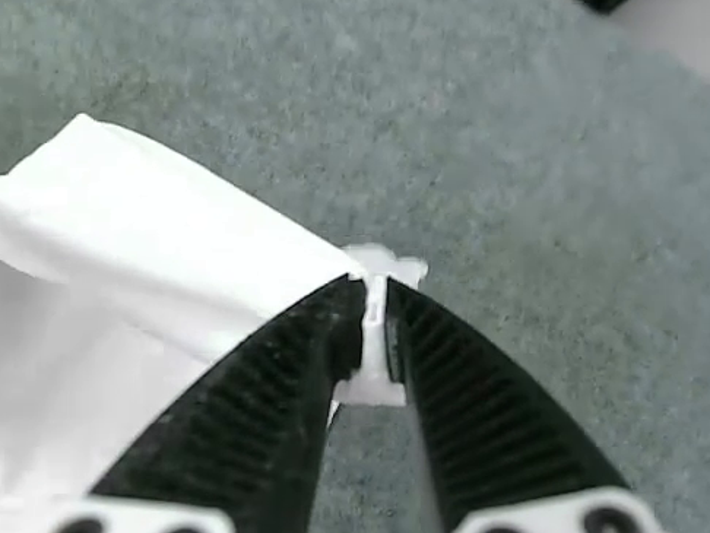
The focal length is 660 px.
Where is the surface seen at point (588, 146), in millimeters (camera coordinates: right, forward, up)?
(157, 438, 81)

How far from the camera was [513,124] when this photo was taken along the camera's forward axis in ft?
1.396

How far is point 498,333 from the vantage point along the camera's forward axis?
39.6 centimetres

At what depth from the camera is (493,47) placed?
432 mm

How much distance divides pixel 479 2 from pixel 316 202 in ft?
0.609

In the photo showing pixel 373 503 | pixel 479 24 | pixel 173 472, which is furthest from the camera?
pixel 479 24

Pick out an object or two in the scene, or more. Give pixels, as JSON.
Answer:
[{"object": "white shirt", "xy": [107, 266]}]

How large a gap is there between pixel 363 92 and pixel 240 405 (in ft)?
1.066

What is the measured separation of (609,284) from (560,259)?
0.123 ft

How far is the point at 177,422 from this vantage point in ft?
0.327

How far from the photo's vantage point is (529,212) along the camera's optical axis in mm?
418

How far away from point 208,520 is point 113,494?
0.049 feet

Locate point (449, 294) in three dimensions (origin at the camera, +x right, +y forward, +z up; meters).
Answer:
(0.056, 0.392, -0.016)

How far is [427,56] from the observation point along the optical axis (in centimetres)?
41.8

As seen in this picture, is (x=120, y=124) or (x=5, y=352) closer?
(x=5, y=352)

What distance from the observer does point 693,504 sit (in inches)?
16.01

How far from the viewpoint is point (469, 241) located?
403 millimetres

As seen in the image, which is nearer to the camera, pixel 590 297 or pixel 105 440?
pixel 105 440
